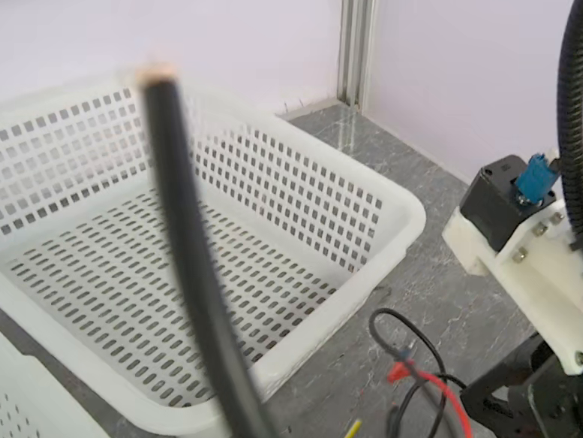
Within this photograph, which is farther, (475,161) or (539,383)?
(475,161)

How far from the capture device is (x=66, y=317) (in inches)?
18.01

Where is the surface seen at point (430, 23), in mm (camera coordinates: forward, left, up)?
(665, -187, 239)

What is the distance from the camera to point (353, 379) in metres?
0.410

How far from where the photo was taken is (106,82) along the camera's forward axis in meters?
0.548

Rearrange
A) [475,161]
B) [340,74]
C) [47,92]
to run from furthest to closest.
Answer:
[340,74]
[475,161]
[47,92]

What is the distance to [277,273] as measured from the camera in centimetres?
49.3

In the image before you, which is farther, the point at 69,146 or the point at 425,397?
the point at 69,146

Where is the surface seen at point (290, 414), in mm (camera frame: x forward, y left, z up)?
(388, -2, -141)

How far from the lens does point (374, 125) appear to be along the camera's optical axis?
2.373 ft

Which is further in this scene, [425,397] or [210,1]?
[210,1]

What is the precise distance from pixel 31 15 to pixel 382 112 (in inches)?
17.39

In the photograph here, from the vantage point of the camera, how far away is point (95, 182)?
56.0 centimetres

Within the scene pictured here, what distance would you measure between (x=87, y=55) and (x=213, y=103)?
141 mm

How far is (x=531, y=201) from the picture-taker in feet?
0.687

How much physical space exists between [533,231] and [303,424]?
245 millimetres

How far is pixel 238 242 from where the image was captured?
0.525 m

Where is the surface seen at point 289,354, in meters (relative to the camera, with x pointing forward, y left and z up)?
(0.300, -0.001, -0.075)

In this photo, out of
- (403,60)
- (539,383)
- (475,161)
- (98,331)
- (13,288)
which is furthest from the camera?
(403,60)

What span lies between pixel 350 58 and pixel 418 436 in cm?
55.6

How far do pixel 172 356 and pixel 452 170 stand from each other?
0.465m

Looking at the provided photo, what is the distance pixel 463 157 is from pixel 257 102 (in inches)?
11.54

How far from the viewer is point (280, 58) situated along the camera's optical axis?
729 millimetres
